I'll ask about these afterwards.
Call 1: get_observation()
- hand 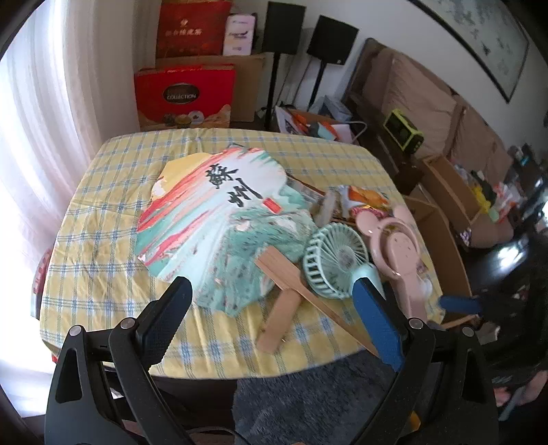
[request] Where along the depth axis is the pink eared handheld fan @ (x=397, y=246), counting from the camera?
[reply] 23.6 centimetres.
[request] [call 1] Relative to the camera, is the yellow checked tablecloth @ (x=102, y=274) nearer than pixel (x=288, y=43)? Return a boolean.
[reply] True
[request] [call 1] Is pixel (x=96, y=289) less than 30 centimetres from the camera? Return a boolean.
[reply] True
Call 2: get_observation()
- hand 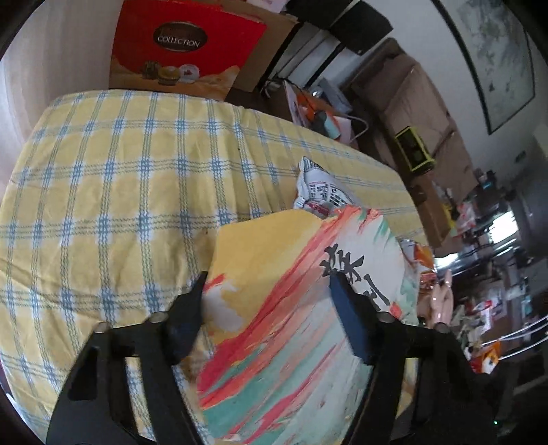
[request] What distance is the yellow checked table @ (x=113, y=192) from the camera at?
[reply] 11.3 centimetres.
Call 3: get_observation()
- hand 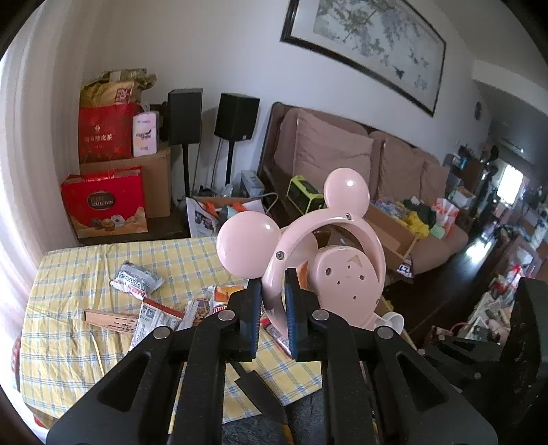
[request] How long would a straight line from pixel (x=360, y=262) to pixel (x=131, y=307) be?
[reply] 37.3 centimetres.
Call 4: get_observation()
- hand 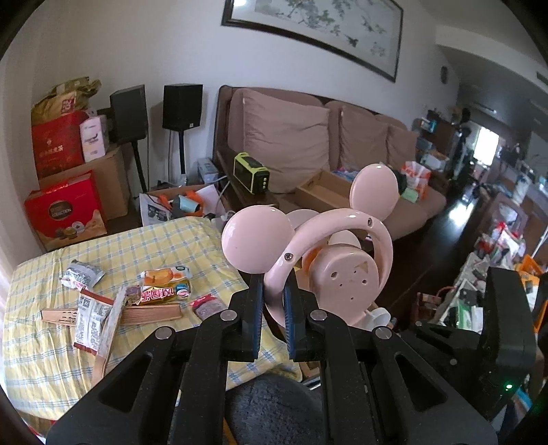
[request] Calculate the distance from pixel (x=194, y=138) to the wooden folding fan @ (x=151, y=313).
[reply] 107.0 centimetres.
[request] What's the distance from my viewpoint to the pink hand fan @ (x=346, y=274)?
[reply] 10.9 centimetres.
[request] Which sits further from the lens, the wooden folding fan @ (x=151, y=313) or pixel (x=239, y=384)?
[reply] The wooden folding fan @ (x=151, y=313).
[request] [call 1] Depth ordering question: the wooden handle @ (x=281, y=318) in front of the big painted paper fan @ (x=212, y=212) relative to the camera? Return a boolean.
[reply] True
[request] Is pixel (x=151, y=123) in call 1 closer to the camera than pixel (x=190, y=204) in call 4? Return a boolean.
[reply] True
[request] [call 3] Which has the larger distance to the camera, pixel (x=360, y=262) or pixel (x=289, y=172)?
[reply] Pixel (x=289, y=172).
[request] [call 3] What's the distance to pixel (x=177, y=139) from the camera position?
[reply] 76.6 centimetres.
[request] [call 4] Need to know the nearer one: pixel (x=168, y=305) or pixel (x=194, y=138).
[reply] Pixel (x=168, y=305).
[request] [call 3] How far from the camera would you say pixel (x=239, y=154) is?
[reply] 119.9 centimetres.
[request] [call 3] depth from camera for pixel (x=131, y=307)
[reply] 29.1 centimetres.
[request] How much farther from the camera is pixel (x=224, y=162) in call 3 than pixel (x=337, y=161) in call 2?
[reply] 88.9 centimetres.
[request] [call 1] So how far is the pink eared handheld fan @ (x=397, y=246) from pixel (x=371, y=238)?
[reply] 4.0 centimetres.
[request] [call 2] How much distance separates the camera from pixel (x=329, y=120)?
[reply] 63.1 centimetres.
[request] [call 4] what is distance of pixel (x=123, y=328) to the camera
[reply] 23.9 centimetres.
